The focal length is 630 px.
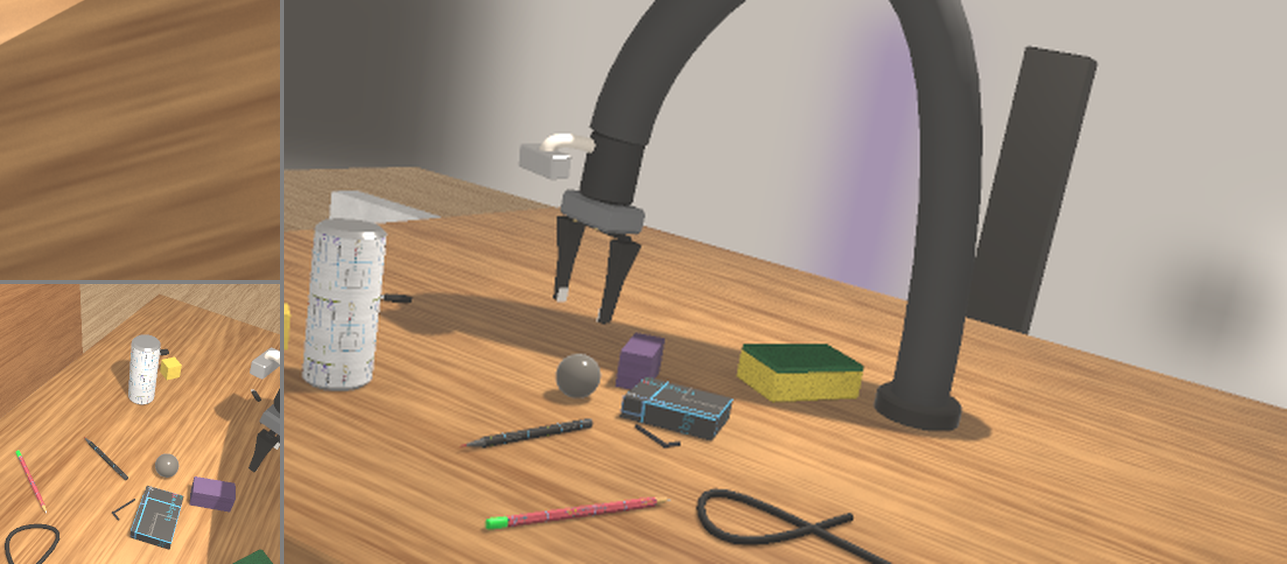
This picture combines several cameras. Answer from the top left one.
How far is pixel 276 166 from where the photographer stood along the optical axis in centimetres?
17.4

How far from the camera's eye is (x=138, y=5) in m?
0.17

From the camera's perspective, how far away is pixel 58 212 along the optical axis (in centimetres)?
17.6

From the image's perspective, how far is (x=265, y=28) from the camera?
17.0 centimetres

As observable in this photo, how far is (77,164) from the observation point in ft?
0.57
